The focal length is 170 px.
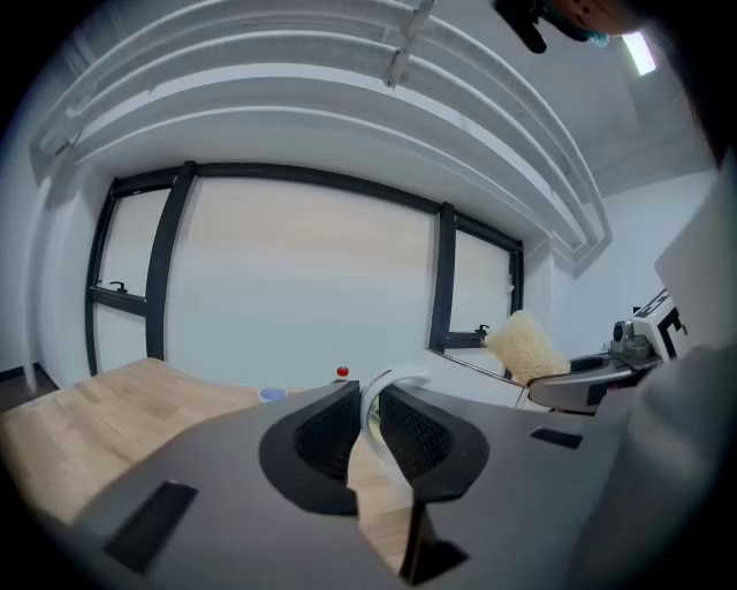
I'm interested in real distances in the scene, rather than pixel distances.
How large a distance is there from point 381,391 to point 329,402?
1.32 inches

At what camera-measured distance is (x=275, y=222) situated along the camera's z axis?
82.4 centimetres

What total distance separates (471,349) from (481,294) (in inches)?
15.34

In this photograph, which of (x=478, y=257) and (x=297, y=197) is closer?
(x=297, y=197)

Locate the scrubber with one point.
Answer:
[529,347]

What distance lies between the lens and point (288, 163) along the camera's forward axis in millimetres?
801

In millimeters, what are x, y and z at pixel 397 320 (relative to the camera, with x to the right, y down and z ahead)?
(160, 148, 967)

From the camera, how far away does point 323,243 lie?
2.915ft

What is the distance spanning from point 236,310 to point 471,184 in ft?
4.683

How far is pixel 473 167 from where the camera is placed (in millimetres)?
803

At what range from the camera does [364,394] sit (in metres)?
0.097

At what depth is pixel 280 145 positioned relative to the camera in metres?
0.679

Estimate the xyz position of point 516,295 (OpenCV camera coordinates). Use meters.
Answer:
(1.129, 0.007, 1.107)

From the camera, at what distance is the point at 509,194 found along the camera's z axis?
848 millimetres

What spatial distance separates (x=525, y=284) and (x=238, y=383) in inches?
79.41

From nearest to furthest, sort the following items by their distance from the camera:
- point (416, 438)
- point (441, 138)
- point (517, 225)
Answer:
1. point (416, 438)
2. point (441, 138)
3. point (517, 225)

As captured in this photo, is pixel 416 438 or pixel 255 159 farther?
pixel 255 159

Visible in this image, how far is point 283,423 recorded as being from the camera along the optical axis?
5.4 centimetres
